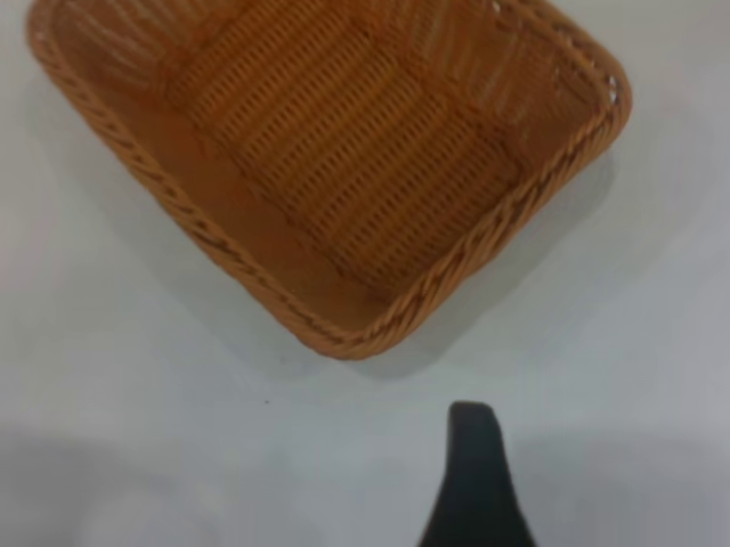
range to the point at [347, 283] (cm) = 39.7
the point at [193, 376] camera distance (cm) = 41.4
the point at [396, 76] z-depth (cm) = 43.3
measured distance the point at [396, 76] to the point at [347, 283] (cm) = 13.7
